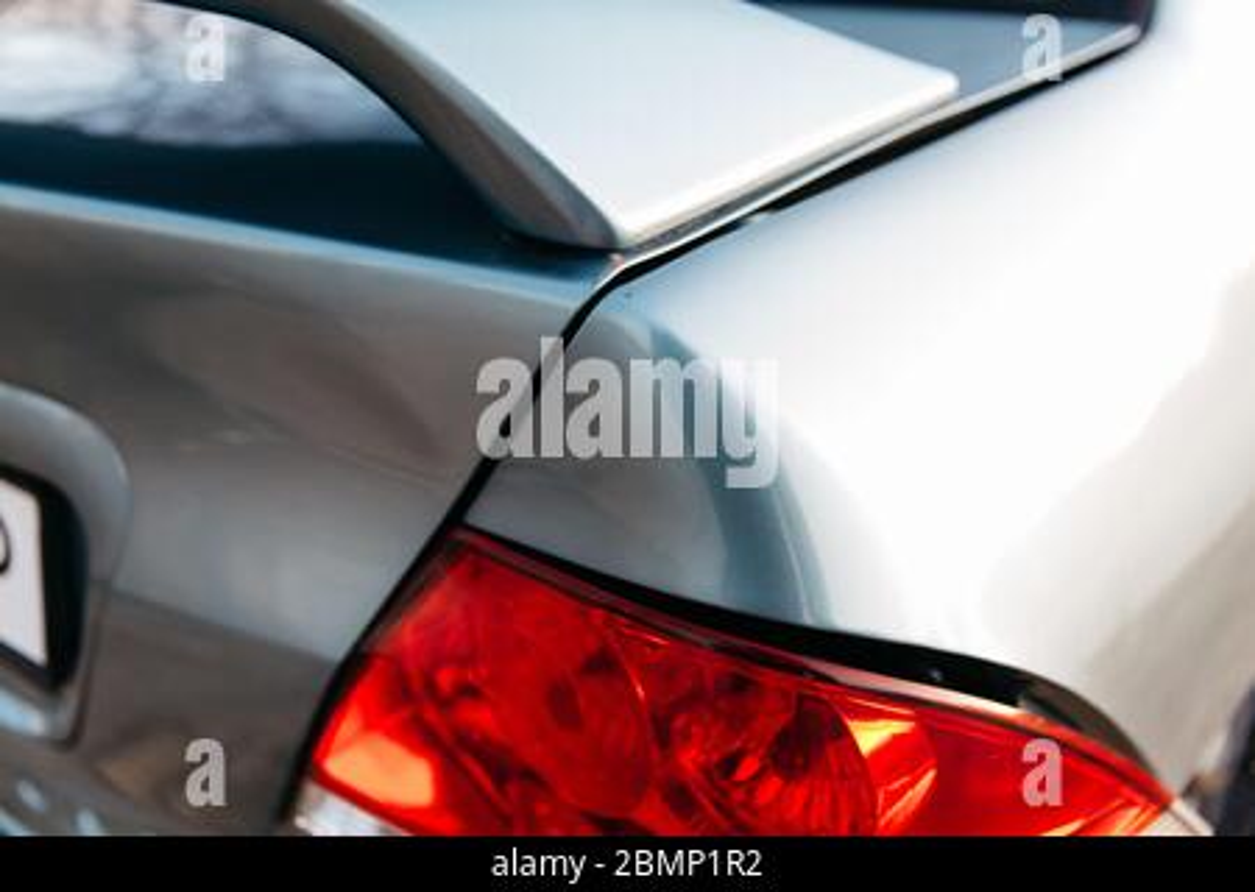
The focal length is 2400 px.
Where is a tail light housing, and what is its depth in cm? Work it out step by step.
Position in the image: (676, 726)
Edge pixels: (350, 692), (1169, 801)
Span in the image = sqrt((1169 - 350)^2 + (801 - 692)^2) = 826 px
True span: about 34.0 cm
Depth = focal length * true span / span in the image = 2400 * 34.0 / 826 = 98.8 cm
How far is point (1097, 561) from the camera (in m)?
1.025
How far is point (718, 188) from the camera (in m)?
1.047
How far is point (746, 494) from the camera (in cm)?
94.7
